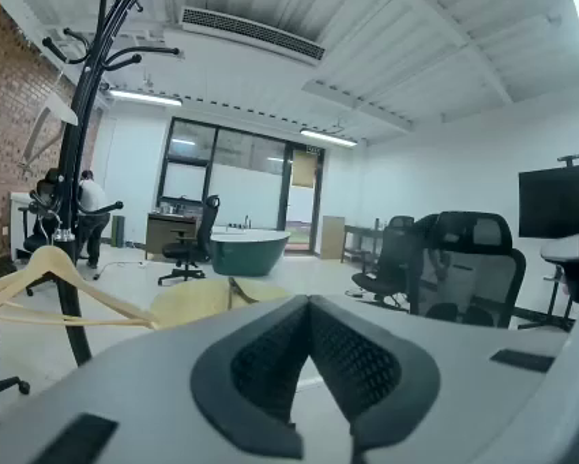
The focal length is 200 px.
| closer one (the spot at [480, 193], the spot at [190, 48]) | the spot at [190, 48] |
| distance from camera to the spot at [342, 221] | 5.89 metres |
| the spot at [480, 193] to the spot at [299, 37] straight line | 3.88 metres |
| line length the spot at [190, 48] to the spot at [241, 11] | 0.81 metres |
| the spot at [399, 71] camera distance | 2.19 metres |
| the spot at [241, 11] distance to camera | 1.49 metres |
| spatial distance the spot at [399, 71] to the spot at [120, 138] | 6.28 metres |
